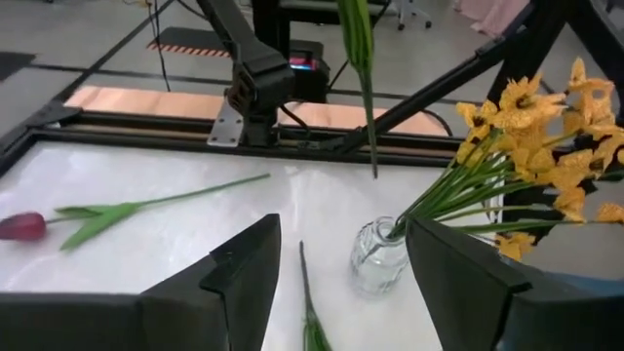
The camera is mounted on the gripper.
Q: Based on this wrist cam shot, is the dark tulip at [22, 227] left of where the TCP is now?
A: Yes
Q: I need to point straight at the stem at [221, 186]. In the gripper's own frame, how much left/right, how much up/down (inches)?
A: 6.0 inches to the left; 4.7 inches down
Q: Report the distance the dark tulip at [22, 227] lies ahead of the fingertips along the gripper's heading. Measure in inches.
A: 9.3 inches
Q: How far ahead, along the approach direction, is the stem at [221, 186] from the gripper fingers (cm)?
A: 34.8 centimetres
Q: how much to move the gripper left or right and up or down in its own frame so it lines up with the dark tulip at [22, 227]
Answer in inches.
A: 14.2 inches to the left; 5.0 inches down
